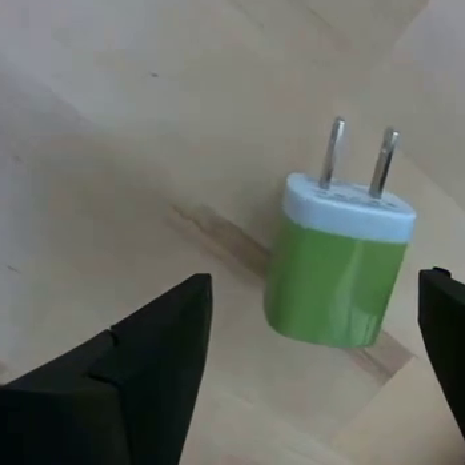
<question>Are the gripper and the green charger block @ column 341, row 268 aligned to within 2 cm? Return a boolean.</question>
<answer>True</answer>
